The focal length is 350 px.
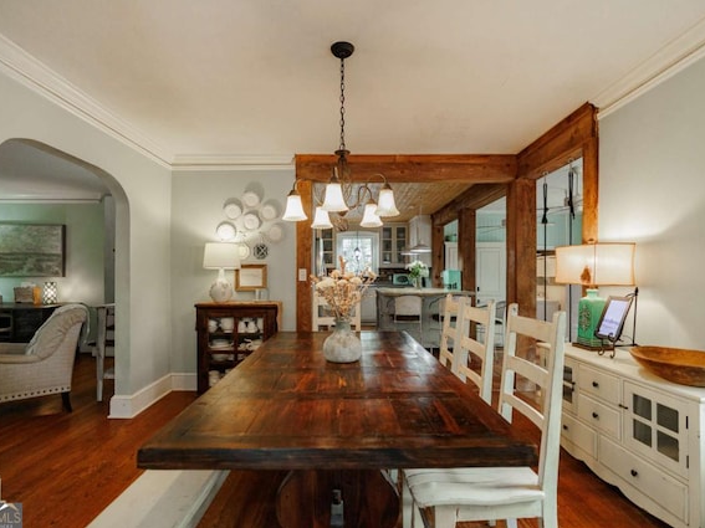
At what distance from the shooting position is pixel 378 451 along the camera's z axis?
94cm

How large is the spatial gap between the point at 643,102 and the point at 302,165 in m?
2.71

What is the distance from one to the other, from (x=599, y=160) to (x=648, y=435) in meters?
1.85

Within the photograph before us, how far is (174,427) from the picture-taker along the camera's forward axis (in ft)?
3.35

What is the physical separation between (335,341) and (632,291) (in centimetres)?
200

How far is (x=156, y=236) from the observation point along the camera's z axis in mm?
3421

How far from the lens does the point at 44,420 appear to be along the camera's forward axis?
2.88 m

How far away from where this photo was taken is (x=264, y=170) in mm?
3691

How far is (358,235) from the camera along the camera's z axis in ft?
28.3

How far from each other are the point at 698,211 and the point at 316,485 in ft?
7.75

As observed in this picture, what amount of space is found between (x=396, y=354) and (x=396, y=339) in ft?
1.33

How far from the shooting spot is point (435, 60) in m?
2.05

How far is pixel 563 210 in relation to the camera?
252 inches

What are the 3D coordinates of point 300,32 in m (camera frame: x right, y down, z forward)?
(-0.27, -1.17, 1.79)

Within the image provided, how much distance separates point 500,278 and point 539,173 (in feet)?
13.6

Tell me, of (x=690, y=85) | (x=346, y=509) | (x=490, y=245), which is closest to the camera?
(x=346, y=509)

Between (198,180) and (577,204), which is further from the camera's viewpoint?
(577,204)

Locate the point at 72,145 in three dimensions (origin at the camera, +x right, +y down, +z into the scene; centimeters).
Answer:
(-192, -81, 236)

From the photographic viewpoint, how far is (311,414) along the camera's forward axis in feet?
3.78

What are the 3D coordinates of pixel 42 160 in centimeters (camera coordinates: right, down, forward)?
(-337, -112, 374)

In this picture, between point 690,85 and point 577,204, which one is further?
point 577,204

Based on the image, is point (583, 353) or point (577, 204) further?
point (577, 204)

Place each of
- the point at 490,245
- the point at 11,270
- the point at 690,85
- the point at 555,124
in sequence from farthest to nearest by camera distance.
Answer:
1. the point at 490,245
2. the point at 11,270
3. the point at 555,124
4. the point at 690,85
